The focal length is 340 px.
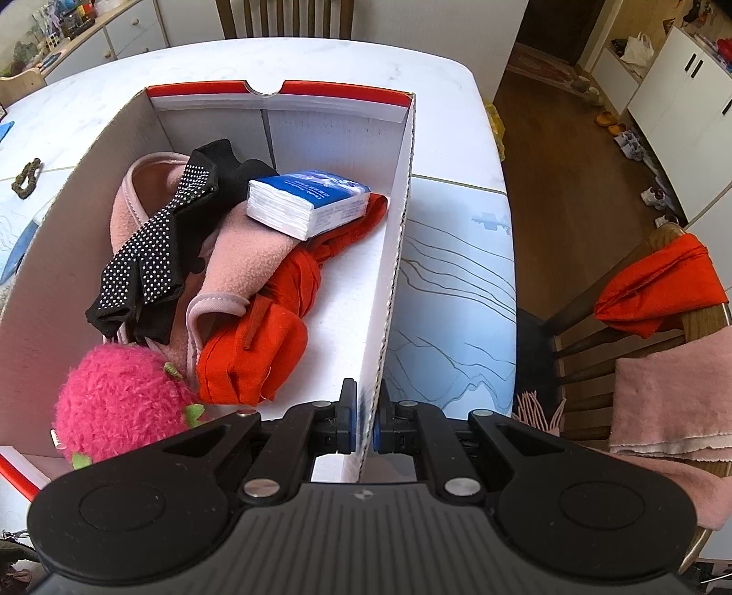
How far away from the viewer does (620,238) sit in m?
1.23

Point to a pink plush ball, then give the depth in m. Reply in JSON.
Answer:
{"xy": [119, 407], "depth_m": 0.128}

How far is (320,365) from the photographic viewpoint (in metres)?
0.22

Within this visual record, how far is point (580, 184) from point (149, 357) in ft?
5.72

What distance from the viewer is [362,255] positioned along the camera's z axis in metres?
0.26

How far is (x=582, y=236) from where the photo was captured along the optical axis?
3.901 ft

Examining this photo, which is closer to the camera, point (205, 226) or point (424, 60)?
point (205, 226)

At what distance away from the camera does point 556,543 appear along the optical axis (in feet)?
0.12

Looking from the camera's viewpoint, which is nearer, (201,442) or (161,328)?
(201,442)

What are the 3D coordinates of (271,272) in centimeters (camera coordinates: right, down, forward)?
(-5.4, -2.0, 19.2)

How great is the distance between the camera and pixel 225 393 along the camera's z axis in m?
0.17

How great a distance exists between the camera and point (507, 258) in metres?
0.27

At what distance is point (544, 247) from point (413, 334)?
3.713 feet

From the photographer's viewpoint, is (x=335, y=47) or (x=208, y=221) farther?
(x=335, y=47)

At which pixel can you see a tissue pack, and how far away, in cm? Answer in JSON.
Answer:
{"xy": [311, 201], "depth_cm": 19.0}

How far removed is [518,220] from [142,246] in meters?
1.27

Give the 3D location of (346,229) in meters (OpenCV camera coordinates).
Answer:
(-0.013, -0.056, 0.240)

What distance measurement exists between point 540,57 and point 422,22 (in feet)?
5.95

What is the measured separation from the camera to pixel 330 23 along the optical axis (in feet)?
2.62
